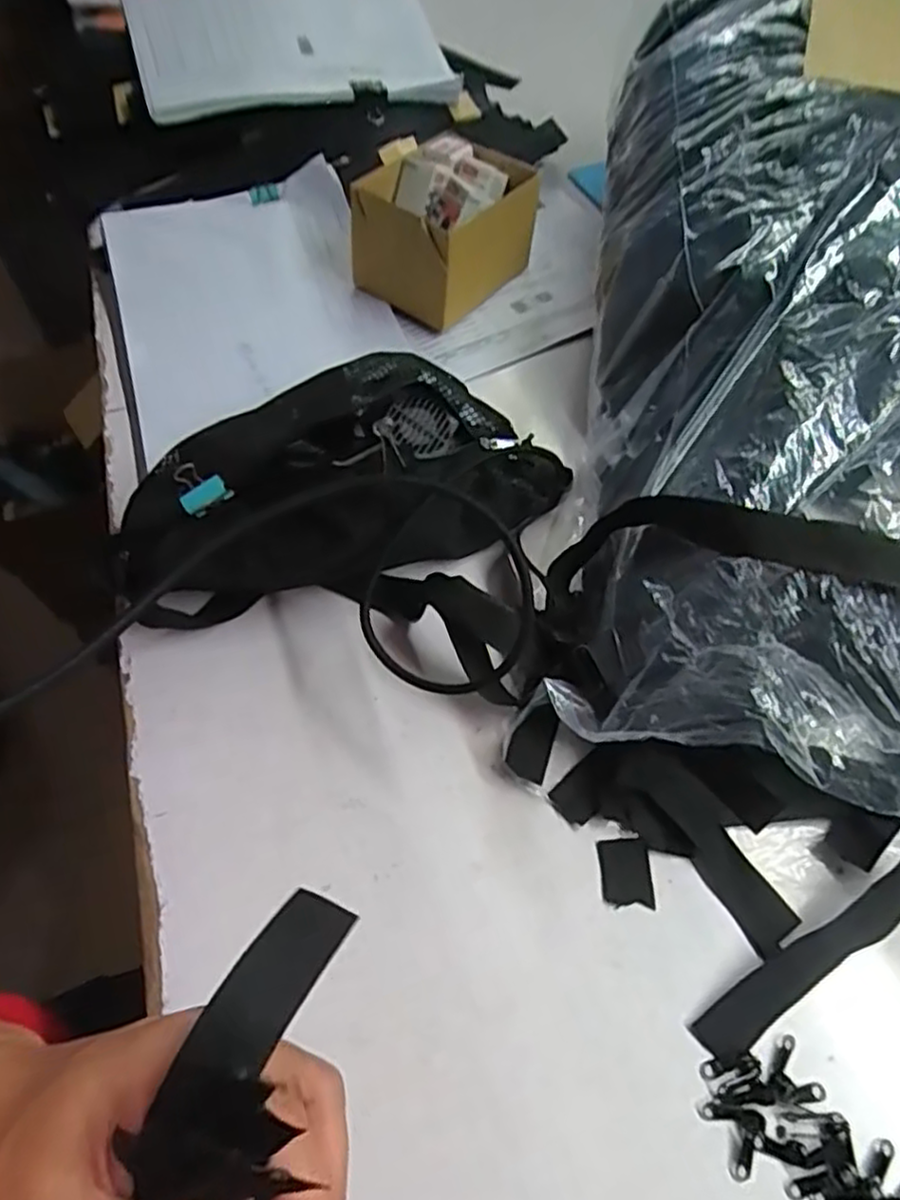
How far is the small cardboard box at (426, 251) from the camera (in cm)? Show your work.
Endpoints: (427, 142), (427, 328)
True size ≈ 15.7 cm
Size in pixels = 328 − 142 = 186 px
Focal length ≈ 710 px
Distance from the camera = focal length × true size ÷ size in pixels = 710 × 15.7 ÷ 186 = 59.9 cm
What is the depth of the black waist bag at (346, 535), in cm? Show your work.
Endpoints: (140, 620), (560, 458)
True size ≈ 28.2 cm
Size in pixels = √((560 − 140)² + (620 − 458)²) = 450 px
Distance from the camera = focal length × true size ÷ size in pixels = 710 × 28.2 ÷ 450 = 44.5 cm
